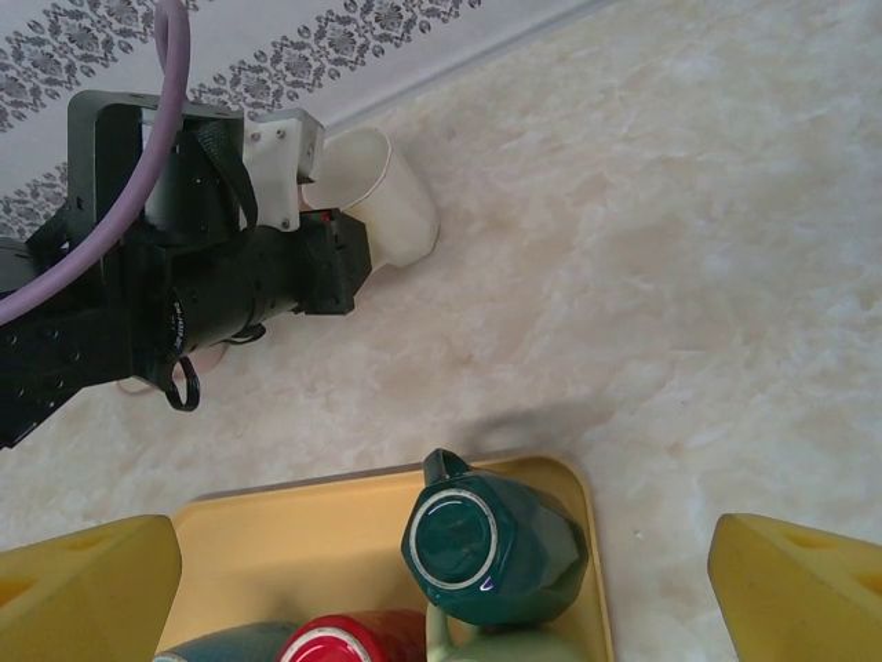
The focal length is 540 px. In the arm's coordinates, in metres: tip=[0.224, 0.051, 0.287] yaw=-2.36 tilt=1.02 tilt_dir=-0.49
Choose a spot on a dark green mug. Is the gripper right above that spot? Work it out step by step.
Dark green mug: at (494, 552)
Spot straight below the gripper: (648, 601)
Offset right in the picture ≈ -0.052 m
Offset up in the picture ≈ 0.019 m
Picture right, in the arm's axes = (cos(yaw), sin(yaw)) = (cos(-2.36), sin(-2.36)) = (-0.710, -0.704)
Picture up, in the arm's axes = (-sin(yaw), cos(yaw)) = (0.704, -0.710)
Move = offset right · picture right + offset up · picture up = -0.052 · (-0.710, -0.704) + 0.019 · (0.704, -0.710) = (0.050, 0.023) m
New position = tip + move = (0.224, 0.051) + (0.050, 0.023) = (0.274, 0.074) m
Distance to move = √(0.050² + 0.023²) = 0.055 m
Lined up (within 0.02 m)? 0.055 ≥ 0.02, so no
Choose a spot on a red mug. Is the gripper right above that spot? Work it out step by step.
Red mug: at (363, 635)
Spot straight below the gripper: (648, 601)
Offset right in the picture ≈ -0.141 m
Offset up in the picture ≈ -0.015 m
Picture right, in the arm's axes = (cos(yaw), sin(yaw)) = (cos(-2.36), sin(-2.36)) = (-0.710, -0.704)
Picture up, in the arm's axes = (-sin(yaw), cos(yaw)) = (0.704, -0.710)
Move = offset right · picture right + offset up · picture up = -0.141 · (-0.710, -0.704) + (-0.015) · (0.704, -0.710) = (0.090, 0.110) m
New position = tip + move = (0.224, 0.051) + (0.090, 0.110) = (0.314, 0.161) m
Distance to move = √(0.090² + 0.110²) = 0.142 m
Lined up (within 0.02 m)? 0.142 ≥ 0.02, so no
